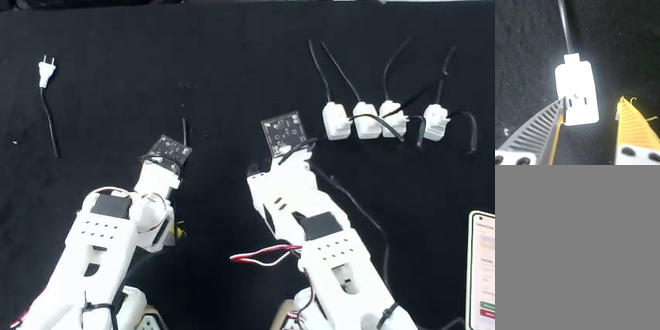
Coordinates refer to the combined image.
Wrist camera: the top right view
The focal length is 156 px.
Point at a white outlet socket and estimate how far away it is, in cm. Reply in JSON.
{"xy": [576, 90], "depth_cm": 12.6}
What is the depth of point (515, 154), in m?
0.07
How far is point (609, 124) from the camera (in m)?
0.15
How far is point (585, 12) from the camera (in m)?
0.13
